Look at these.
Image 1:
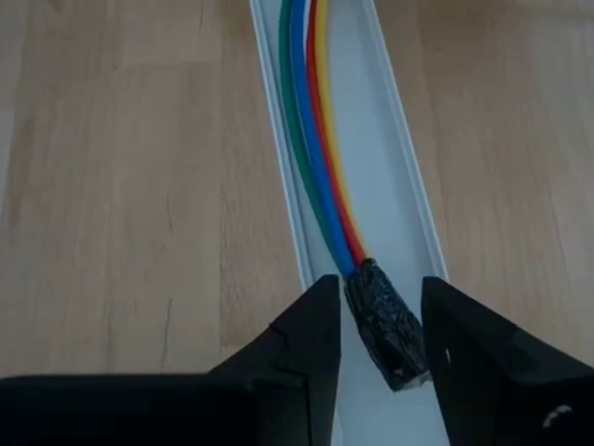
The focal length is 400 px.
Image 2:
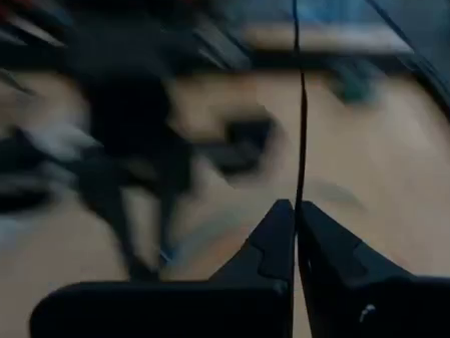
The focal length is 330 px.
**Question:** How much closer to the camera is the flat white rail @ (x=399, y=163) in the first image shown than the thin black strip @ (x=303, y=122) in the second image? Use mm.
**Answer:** 267 millimetres

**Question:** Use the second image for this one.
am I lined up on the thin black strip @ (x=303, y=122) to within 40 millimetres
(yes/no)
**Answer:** no

